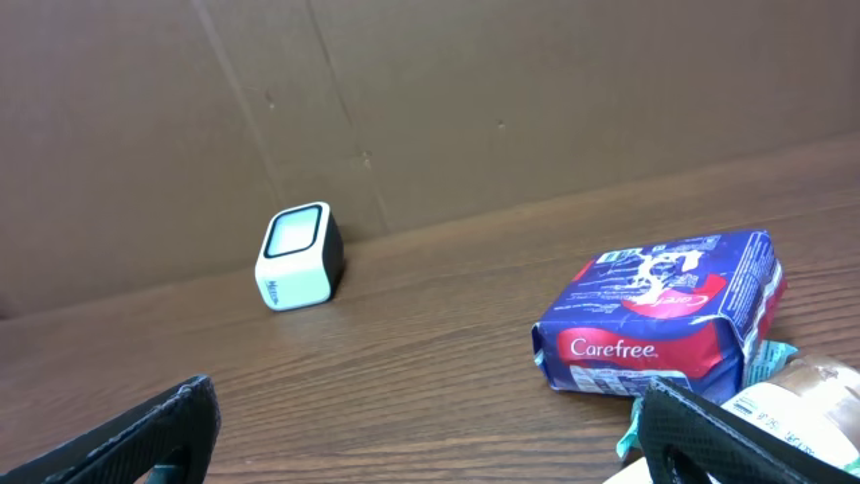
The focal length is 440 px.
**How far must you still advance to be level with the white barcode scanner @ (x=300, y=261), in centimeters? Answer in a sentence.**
Counting only the direction the gripper points, the white barcode scanner @ (x=300, y=261) is ahead of the jaw tips by 38.8 cm.

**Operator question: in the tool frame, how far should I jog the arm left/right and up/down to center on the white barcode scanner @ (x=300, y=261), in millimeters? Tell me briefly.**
The gripper should go 152 mm left and 167 mm down.

